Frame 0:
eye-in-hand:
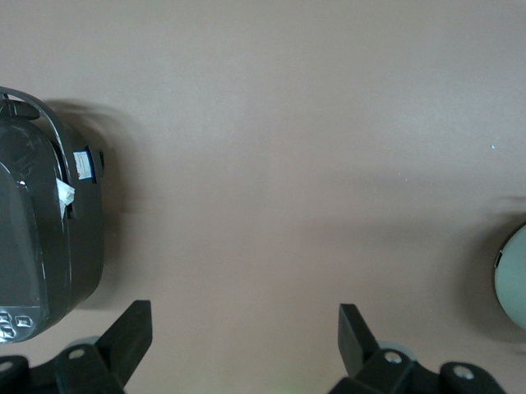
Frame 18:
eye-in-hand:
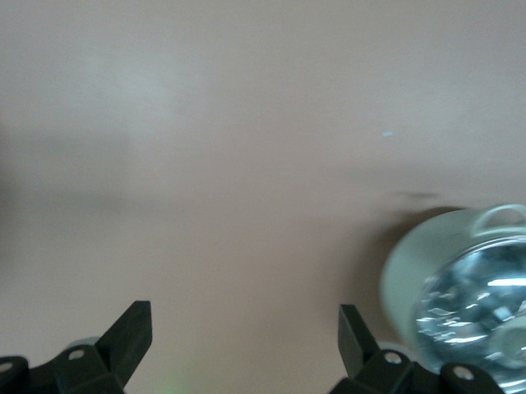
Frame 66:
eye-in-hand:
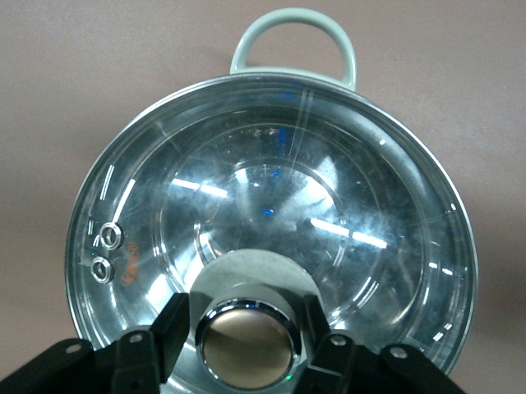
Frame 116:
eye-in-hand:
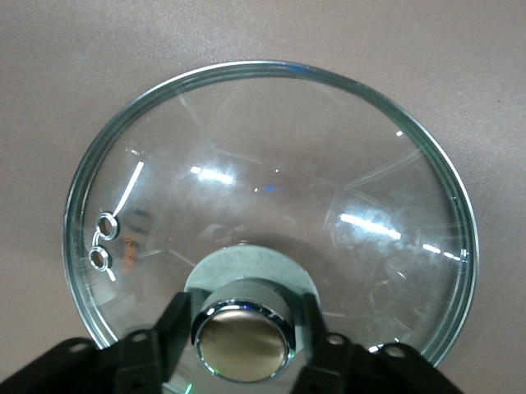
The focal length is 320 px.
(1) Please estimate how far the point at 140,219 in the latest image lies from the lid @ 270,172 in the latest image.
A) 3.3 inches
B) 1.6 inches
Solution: A
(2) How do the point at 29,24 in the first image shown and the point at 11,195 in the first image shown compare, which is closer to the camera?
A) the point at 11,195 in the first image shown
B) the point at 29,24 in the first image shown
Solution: A
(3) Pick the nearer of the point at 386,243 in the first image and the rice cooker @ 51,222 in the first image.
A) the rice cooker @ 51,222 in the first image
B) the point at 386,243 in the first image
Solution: A
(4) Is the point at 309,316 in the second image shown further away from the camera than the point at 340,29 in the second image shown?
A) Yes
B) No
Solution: A
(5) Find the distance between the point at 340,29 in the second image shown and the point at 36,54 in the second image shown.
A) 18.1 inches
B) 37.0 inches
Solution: A
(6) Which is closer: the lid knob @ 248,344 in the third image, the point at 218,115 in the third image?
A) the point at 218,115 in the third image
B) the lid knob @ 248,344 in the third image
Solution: B
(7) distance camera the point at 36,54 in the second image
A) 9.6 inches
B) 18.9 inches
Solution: B
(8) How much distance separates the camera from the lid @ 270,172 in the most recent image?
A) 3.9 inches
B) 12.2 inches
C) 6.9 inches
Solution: C
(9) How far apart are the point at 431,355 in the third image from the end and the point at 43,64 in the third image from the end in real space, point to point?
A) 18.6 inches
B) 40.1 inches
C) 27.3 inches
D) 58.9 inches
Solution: C
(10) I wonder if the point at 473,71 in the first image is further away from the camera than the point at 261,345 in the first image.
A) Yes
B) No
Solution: B
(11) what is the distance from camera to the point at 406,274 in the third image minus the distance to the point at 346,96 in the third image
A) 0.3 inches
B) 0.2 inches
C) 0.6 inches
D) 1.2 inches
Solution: D
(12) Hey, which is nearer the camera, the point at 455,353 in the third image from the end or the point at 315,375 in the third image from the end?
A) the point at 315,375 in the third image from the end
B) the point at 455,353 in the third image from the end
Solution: B
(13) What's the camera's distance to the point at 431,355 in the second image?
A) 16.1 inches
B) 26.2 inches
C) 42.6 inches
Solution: A
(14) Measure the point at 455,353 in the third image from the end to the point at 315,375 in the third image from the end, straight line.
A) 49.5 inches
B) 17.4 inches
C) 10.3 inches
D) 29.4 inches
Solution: C
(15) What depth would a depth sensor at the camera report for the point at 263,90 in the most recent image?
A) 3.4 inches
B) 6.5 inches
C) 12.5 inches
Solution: B
